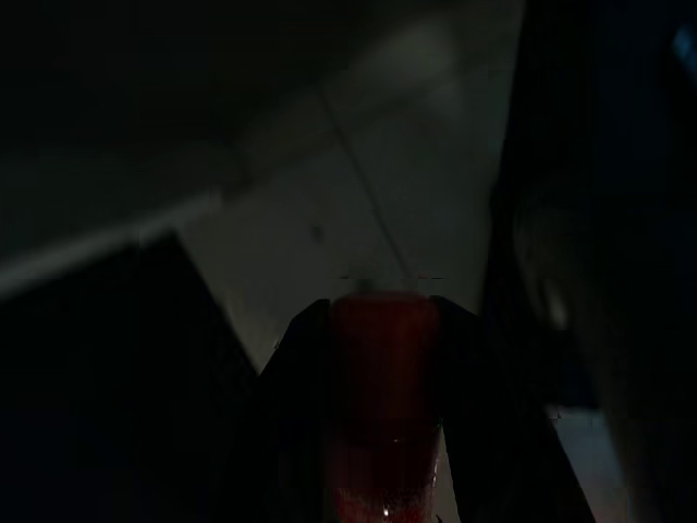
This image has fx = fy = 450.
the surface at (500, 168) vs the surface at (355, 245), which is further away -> surface at (355, 245)
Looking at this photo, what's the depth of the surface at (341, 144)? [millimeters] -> 708
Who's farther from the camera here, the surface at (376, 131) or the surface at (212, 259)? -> surface at (212, 259)
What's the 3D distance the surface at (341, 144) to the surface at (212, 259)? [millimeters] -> 332
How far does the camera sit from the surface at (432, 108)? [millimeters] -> 650
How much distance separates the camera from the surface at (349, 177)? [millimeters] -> 727
